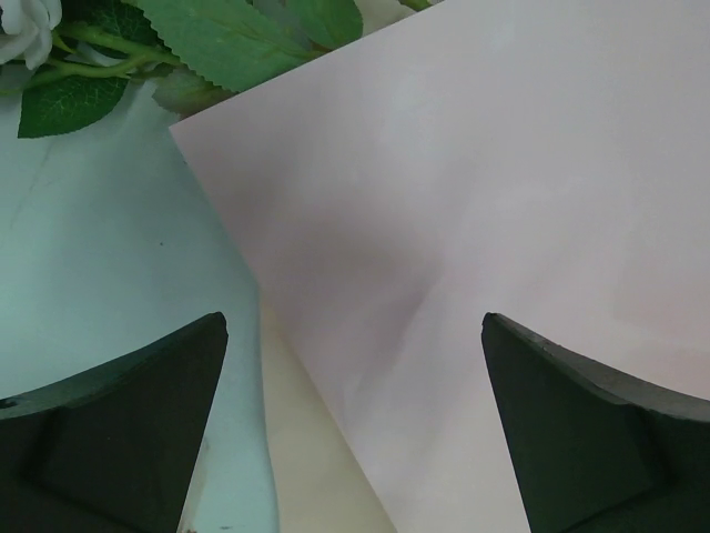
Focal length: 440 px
Is the bouquet near (72, 54) positioned less than 5 centimeters from the arm's fingertips? Answer yes or no.
No.

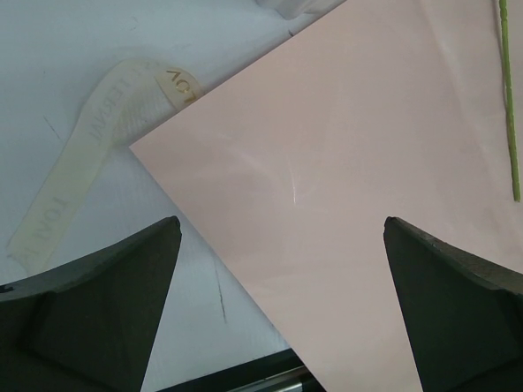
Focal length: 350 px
Is the cream ribbon near (142, 92) positioned less than 7.4 centimeters from the arm's fingertips? Answer yes or no.
No.

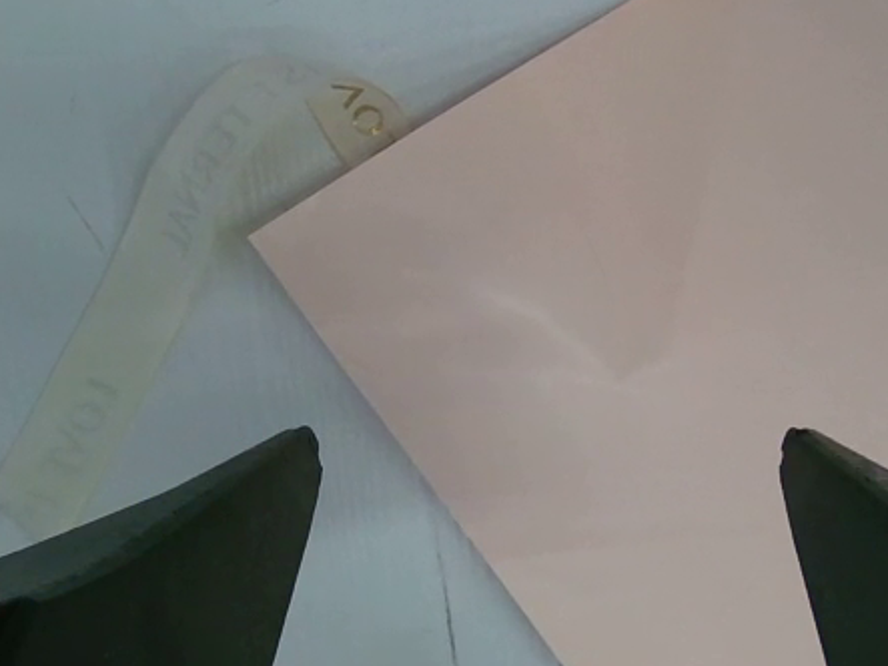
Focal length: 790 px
Is the cream ribbon near (277, 125) positioned less than 7 centimeters from the arm's fingertips? Answer yes or no.
No.

